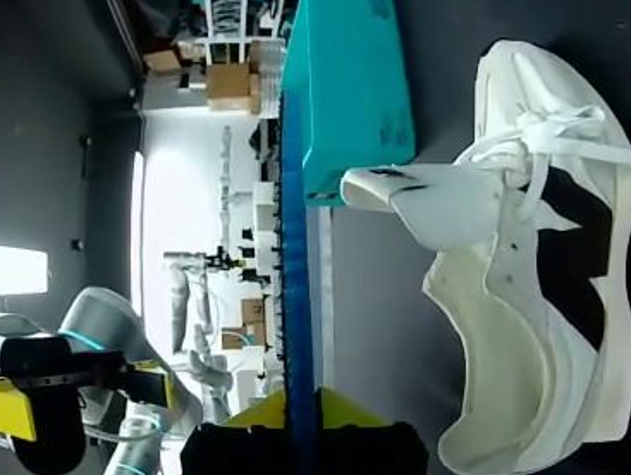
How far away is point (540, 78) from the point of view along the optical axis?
0.175 m

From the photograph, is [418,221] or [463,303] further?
[463,303]

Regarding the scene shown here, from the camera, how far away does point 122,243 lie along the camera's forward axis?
14.312ft

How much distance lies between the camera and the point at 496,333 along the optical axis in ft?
0.629

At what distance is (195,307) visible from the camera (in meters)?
2.438

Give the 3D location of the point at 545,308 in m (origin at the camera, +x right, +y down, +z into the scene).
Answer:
(0.110, 0.032, 0.144)

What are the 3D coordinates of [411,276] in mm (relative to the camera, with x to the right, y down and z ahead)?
(130, 51, 474)

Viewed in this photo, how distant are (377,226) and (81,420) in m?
0.505

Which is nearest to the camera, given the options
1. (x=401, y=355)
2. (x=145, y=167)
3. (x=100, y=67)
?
(x=401, y=355)

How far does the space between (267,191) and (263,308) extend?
84.61 inches

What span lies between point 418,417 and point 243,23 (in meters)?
3.950

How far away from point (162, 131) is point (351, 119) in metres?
4.851

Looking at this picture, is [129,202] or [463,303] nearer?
[463,303]

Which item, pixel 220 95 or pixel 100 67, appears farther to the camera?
pixel 100 67

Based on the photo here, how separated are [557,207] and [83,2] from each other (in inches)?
166.08

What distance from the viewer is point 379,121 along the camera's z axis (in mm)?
442

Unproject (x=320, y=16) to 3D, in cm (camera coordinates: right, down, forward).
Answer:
(0.9, -31.3, 44.3)

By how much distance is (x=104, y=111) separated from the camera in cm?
440.8

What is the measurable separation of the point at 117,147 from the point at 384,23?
16.394 feet

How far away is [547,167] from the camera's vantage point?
0.155 metres

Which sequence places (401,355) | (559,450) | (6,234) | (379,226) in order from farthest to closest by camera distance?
(6,234), (379,226), (401,355), (559,450)

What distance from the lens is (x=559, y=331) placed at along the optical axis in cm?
14.1

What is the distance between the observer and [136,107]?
4.508m
